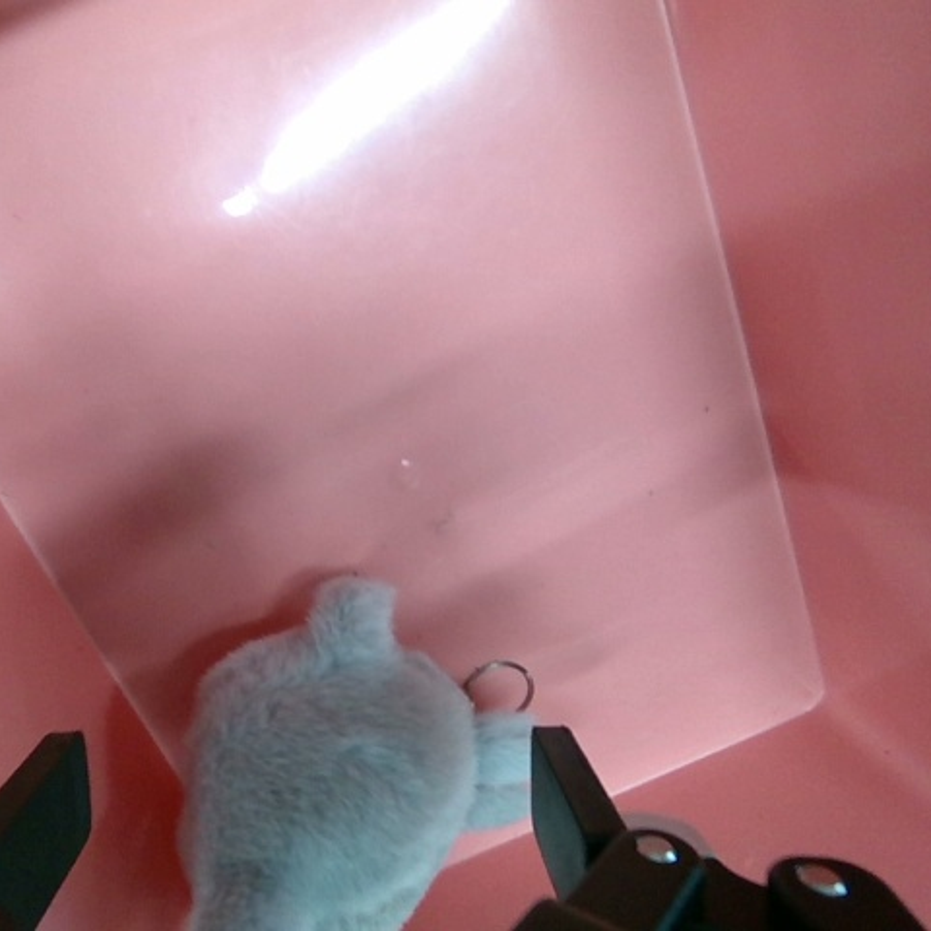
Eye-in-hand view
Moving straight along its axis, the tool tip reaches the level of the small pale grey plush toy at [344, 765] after 0.01 m.
